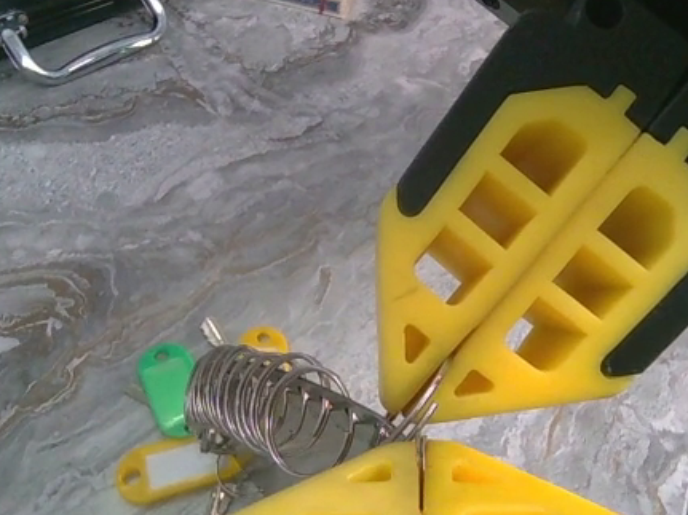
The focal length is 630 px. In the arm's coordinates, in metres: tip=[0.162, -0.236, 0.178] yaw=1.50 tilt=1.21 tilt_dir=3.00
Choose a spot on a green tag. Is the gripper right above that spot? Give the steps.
Green tag: pixel (165, 385)
Where the gripper would land: below the picture
Offset right in the picture ≈ -0.076 m
Offset up in the picture ≈ 0.094 m
Picture right, in the arm's axes = (cos(yaw), sin(yaw)) = (cos(1.50), sin(1.50)) = (0.071, 0.997)
Picture up, in the arm's axes = (-sin(yaw), cos(yaw)) = (-0.997, 0.071)
Move = offset right · picture right + offset up · picture up = -0.076 · (0.071, 0.997) + 0.094 · (-0.997, 0.071) = (-0.099, -0.069) m
New position = tip + move = (0.162, -0.236) + (-0.099, -0.069) = (0.063, -0.305) m
Distance to move = √((-0.099)² + (-0.069)²) = 0.121 m
Lined up (within 0.02 m)? 0.121 ≥ 0.02, so no
